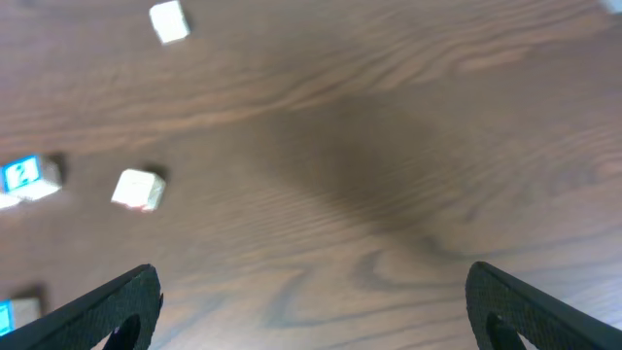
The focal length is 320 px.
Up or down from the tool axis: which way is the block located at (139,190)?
down
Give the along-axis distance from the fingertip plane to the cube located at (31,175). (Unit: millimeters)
195
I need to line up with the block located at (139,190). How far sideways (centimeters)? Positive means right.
-16.3
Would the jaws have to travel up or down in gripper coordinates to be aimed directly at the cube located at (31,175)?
down
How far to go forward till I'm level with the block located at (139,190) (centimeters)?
19.4
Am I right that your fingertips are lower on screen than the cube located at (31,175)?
yes
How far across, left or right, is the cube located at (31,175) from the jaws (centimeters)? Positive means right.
-26.4
